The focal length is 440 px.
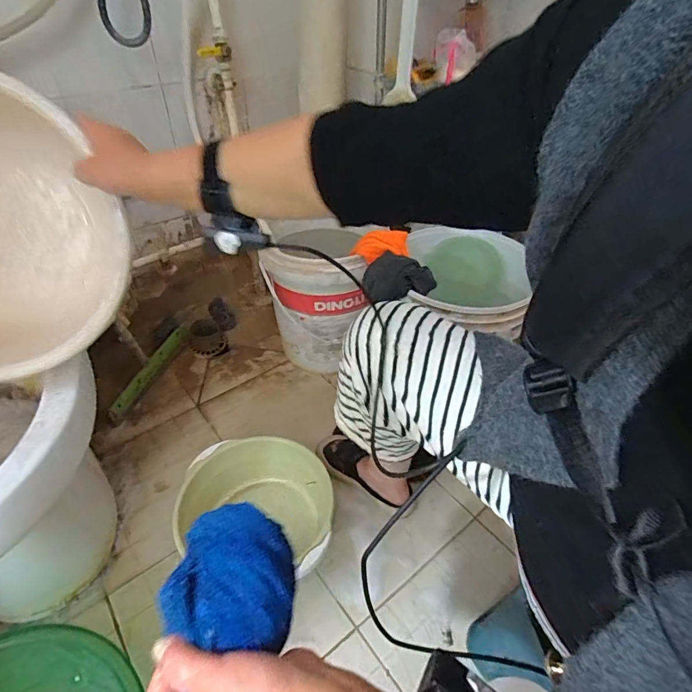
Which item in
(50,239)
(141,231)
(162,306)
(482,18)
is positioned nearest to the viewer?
(50,239)

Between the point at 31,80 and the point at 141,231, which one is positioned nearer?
the point at 31,80

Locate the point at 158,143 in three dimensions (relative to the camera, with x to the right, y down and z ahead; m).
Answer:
(-0.451, -0.487, 1.049)

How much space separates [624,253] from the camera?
19.2cm

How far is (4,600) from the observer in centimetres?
66.6

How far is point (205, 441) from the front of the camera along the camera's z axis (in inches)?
38.97

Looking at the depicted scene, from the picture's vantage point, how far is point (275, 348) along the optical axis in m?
1.218

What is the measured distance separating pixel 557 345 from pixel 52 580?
2.712 feet

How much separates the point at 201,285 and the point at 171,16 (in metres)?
0.644

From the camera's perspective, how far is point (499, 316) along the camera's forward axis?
2.490ft

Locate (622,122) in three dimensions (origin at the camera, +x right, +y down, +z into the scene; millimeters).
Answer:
(116, -94, 183)

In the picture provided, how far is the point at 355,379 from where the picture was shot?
565mm

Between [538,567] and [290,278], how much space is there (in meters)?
0.685

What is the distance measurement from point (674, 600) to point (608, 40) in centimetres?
23.7

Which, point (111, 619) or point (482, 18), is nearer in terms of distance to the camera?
point (111, 619)

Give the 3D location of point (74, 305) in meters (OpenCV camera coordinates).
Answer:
(-0.380, -0.056, 0.613)

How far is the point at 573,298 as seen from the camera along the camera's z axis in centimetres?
22.2

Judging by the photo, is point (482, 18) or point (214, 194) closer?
point (214, 194)

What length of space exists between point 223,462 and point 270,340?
0.467 metres

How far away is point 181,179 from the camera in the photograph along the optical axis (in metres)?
0.425

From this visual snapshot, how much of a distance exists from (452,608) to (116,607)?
1.840 feet

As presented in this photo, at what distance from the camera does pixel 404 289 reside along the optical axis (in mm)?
790

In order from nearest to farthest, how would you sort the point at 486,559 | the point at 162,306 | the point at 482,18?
1. the point at 486,559
2. the point at 482,18
3. the point at 162,306
